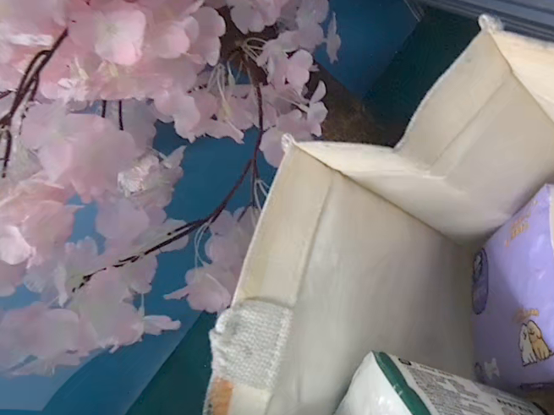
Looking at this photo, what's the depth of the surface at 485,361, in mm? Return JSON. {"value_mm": 352}
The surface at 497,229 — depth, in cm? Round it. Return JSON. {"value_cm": 34}
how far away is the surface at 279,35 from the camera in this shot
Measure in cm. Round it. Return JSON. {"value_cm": 43}
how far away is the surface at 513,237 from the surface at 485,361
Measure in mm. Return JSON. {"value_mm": 79}
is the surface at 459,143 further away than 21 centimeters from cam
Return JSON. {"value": true}
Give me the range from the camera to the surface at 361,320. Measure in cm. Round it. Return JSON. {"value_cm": 31}
